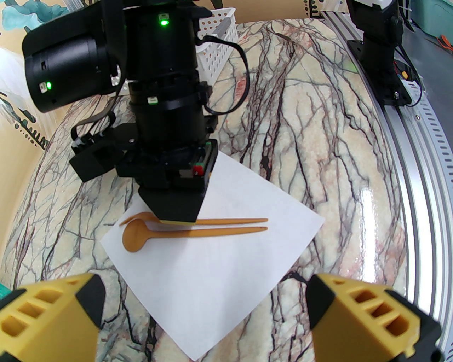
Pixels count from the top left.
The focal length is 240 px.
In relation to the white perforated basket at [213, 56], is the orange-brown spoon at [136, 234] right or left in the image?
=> left
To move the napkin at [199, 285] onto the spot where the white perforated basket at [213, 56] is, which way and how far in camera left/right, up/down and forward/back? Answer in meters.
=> right: 0.019 meters, up: 0.312 meters, forward: 0.140 meters
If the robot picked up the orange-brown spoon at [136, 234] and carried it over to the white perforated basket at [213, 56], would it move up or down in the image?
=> up
